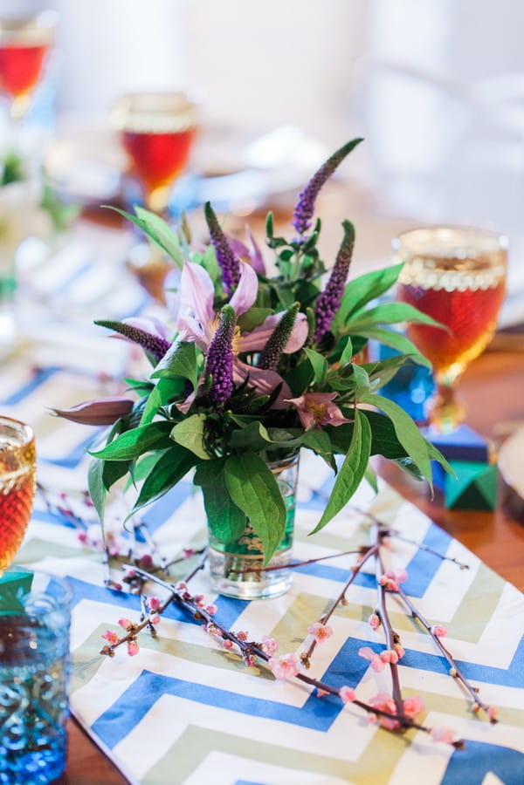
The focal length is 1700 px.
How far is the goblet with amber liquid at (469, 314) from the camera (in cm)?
126.0
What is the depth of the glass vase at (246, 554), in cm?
108.1
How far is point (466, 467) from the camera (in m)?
1.197
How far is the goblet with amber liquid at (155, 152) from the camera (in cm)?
156.8
